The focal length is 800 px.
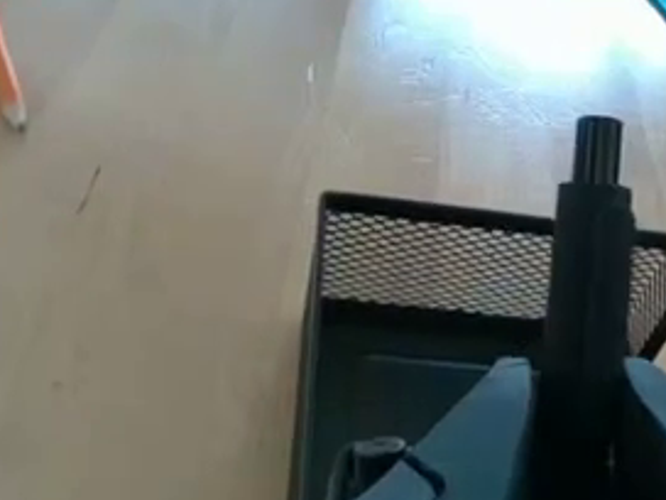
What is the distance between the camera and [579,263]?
9.4 cm

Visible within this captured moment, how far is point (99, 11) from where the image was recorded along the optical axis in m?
0.35

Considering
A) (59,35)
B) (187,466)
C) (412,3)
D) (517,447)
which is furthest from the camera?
(412,3)

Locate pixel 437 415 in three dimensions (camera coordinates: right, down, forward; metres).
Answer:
(0.031, 0.049, 0.234)

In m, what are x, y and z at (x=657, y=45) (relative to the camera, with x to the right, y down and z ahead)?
(0.178, -0.113, 0.415)

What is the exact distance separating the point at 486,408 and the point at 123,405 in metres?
0.16

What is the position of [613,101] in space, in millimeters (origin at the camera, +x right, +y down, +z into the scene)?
(135, -72, 368)

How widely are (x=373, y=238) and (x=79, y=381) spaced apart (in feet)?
0.29

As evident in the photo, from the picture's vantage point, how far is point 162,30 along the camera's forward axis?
348 mm

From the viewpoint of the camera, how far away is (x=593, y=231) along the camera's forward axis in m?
0.09

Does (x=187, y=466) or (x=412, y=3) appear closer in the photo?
(x=187, y=466)

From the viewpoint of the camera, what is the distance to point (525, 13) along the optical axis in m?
0.41

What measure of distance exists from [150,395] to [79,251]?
58 mm

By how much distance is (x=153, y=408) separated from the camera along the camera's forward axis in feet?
0.74

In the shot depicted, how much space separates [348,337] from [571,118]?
0.17 meters

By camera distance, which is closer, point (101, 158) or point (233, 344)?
point (233, 344)

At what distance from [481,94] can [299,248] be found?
131mm

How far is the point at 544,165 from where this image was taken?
325mm

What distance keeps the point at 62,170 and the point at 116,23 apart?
0.300 feet

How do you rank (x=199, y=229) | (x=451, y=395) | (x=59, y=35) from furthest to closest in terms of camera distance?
(x=59, y=35)
(x=199, y=229)
(x=451, y=395)

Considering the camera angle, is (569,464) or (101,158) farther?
(101,158)

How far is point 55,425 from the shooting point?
219mm

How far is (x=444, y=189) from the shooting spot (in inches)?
12.04
